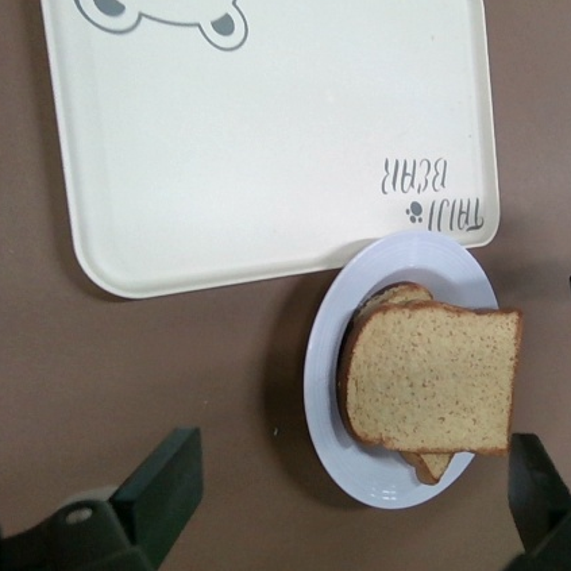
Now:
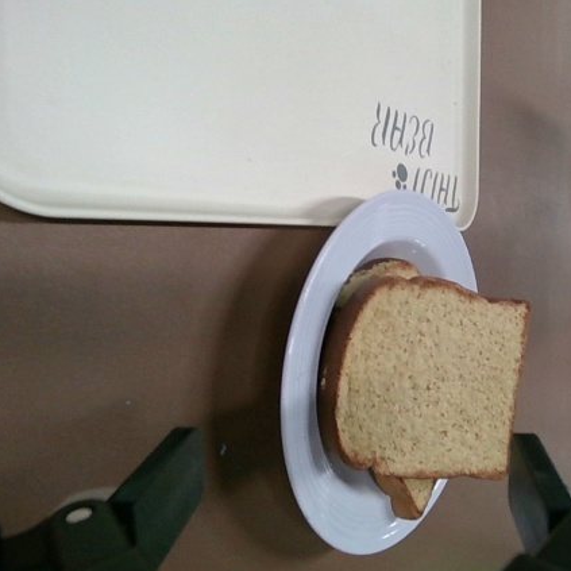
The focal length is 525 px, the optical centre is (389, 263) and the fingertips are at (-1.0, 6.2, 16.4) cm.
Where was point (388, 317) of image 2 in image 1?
[383, 335]
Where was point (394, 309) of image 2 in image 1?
[389, 328]
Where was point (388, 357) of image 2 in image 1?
[386, 364]
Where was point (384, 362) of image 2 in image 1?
[383, 368]
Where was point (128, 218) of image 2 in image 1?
[191, 289]
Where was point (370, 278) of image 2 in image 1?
[381, 302]
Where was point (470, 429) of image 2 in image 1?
[467, 416]
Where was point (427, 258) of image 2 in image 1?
[437, 278]
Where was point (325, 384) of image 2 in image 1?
[339, 385]
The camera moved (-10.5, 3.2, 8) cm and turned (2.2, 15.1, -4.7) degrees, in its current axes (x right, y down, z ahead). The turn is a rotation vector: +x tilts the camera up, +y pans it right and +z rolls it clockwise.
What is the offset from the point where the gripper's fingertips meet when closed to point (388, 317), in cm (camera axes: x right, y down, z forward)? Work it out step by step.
Same point in image 1: (383, 335)
Lens distortion: small
Without the rotation = (383, 335) rotated by (-2.2, -15.1, 4.7) degrees = (233, 352)
Parallax in x = 233 − 388 = -155 px
Pixels from centre = 233 − 389 = -156 px
Depth = (focal length × move right − pixels from centre × move ahead) / parallax = (525 × (-10.5) − (-156) × 8) / (-155) = (-5512.5 − (-1248)) / (-155) = -4264.5 / (-155) = 27.5 cm
Right of the camera = (x − centre x) × depth / focal length = (388 − 389) × 27.5 / 525 = -0.1 cm
Down from the camera = (y − centre y) × depth / focal length = (317 − 263) × 27.5 / 525 = 2.8 cm
Offset = (right, down, depth) − fingertips = (-0.1, 2.8, 27.5) − (-1.0, 6.2, 16.4) = (0.9, -3.4, 11.1) cm
Would the fingertips close on that exact spot? no
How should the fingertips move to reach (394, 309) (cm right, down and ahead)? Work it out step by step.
Same point in image 1: (389, 328)
Lens distortion: small
Without the rotation = (389, 328) rotated by (-2.2, -15.1, 4.7) degrees = (241, 345)
Parallax in x = 241 − 394 = -153 px
Pixels from centre = 241 − 389 = -148 px
Depth = (focal length × move right − pixels from centre × move ahead) / parallax = (525 × (-10.5) − (-148) × 8) / (-153) = (-5512.5 − (-1184)) / (-153) = -4328.5 / (-153) = 28.3 cm
Right of the camera = (x − centre x) × depth / focal length = (394 − 389) × 28.3 / 525 = 0.3 cm
Down from the camera = (y − centre y) × depth / focal length = (309 − 263) × 28.3 / 525 = 2.5 cm
Offset = (right, down, depth) − fingertips = (0.3, 2.5, 28.3) − (-1.0, 6.2, 16.4) = (1.3, -3.7, 11.9) cm
Would the fingertips close on that exact spot? no
